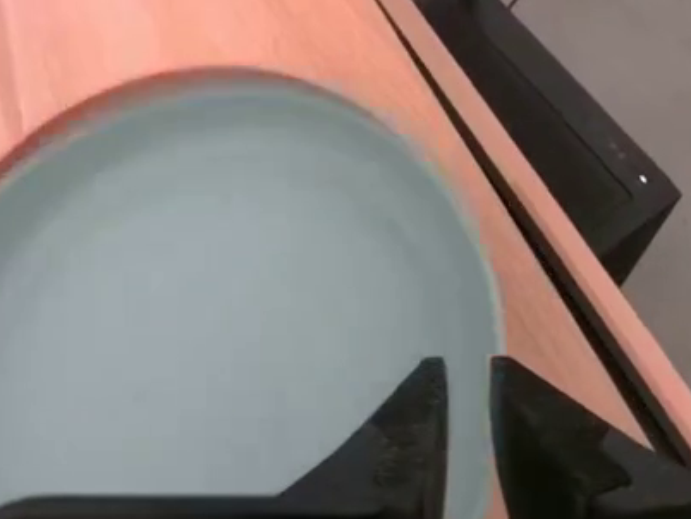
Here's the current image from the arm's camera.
[INFO] forward distance from the jaw tips along the tool axis to the grey plate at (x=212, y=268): 8.9 cm.
[INFO] the grey plate lateral displacement from the jaws: 8.4 cm to the left.
